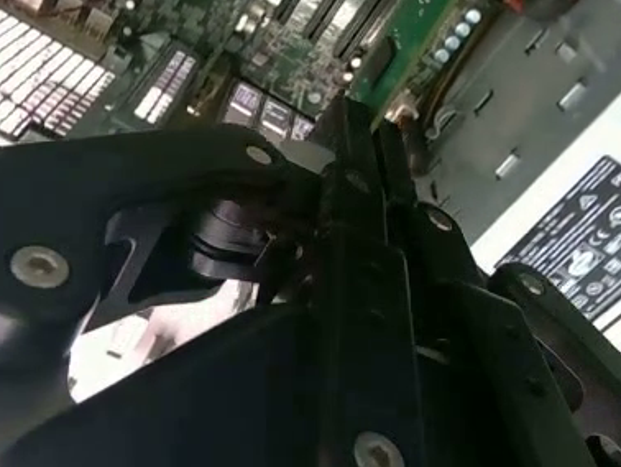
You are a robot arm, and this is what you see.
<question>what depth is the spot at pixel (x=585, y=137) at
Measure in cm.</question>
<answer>Around 23.3 centimeters.</answer>
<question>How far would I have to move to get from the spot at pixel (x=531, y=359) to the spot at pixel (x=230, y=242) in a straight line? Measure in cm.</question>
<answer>About 5.3 centimeters, straight-line.</answer>
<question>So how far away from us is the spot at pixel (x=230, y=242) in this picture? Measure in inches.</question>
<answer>I'd say 4.5 inches.</answer>
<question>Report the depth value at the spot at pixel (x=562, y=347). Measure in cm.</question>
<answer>I'd say 11.4 centimeters.</answer>
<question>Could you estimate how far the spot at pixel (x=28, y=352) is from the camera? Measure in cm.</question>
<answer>Roughly 7.3 centimeters from the viewpoint.</answer>
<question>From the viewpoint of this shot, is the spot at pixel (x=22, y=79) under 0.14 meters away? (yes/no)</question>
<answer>no</answer>
